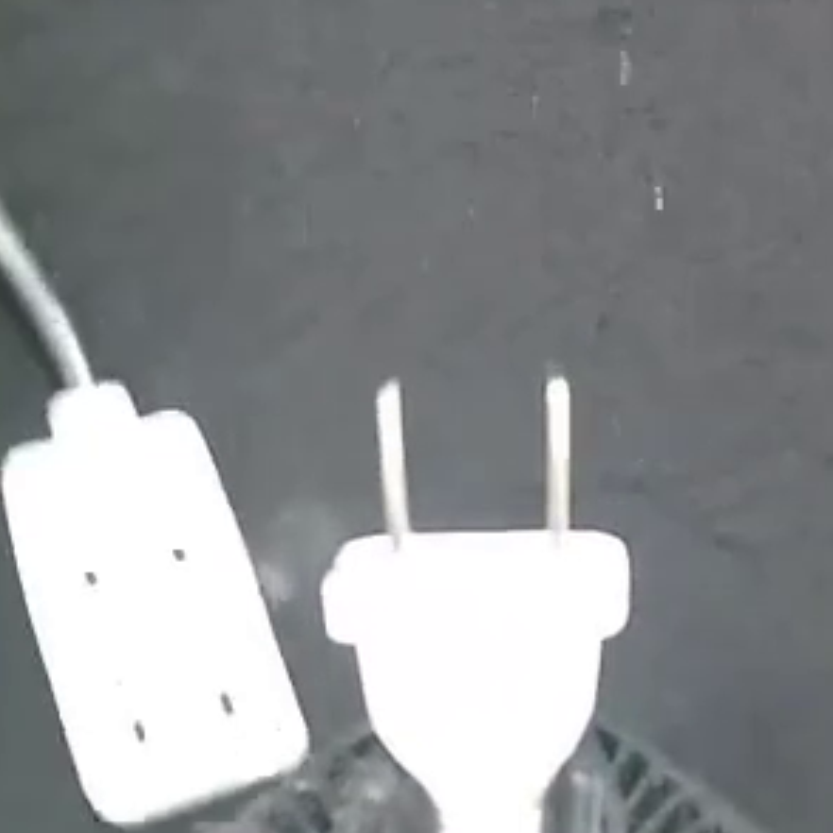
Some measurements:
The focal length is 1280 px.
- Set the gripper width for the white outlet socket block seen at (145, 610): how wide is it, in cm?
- 3.0 cm
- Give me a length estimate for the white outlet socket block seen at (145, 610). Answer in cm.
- 6.1 cm
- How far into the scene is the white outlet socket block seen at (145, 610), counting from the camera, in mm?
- 176 mm
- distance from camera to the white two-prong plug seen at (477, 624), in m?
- 0.117 m
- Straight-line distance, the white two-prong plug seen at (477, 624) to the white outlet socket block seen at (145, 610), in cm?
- 7.7 cm
